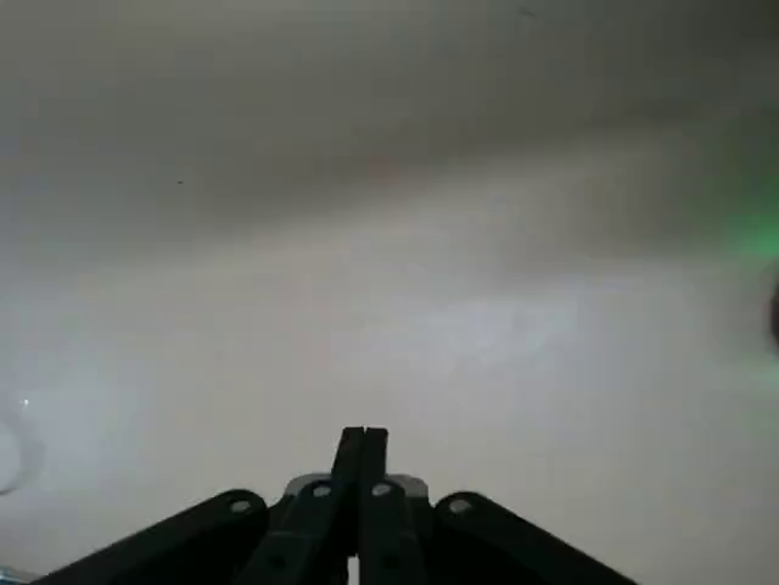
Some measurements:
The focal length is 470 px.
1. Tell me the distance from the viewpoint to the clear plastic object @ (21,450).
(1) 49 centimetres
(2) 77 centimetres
(1) 49 centimetres
